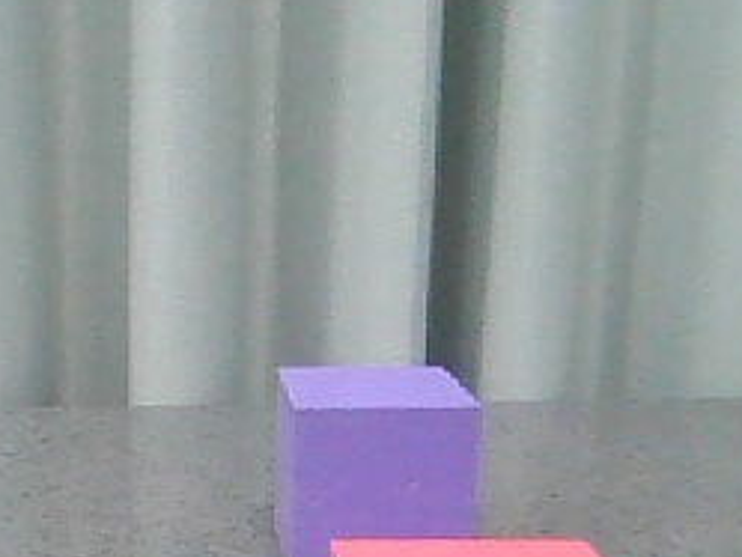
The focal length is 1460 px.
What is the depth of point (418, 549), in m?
0.335
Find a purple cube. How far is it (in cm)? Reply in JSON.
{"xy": [376, 439], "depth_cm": 47.5}
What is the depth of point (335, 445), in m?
0.476
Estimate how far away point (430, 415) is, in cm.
47.3
